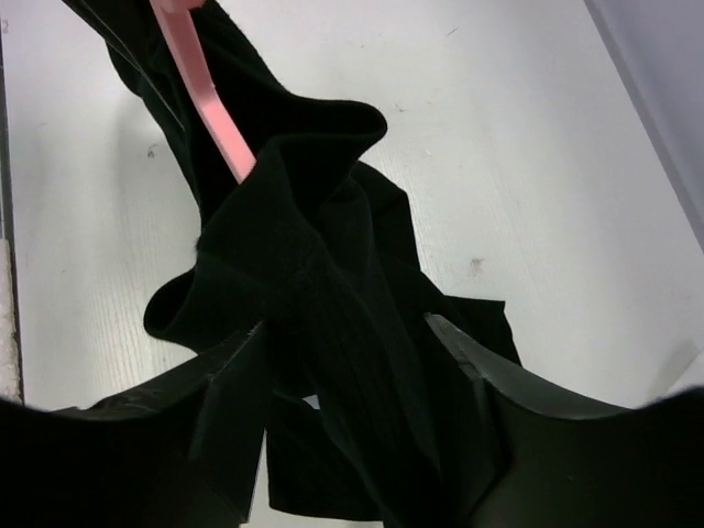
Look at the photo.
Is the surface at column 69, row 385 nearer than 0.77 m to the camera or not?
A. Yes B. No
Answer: A.
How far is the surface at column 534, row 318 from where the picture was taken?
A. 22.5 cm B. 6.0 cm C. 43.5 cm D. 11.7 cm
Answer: C.
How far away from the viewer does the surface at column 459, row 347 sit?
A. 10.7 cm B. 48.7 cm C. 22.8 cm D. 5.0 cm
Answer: A.
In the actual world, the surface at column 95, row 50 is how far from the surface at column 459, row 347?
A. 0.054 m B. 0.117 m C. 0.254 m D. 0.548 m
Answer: D.
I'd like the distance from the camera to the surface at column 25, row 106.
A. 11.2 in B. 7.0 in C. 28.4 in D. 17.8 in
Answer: D.
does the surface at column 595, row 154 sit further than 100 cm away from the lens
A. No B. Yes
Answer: A.
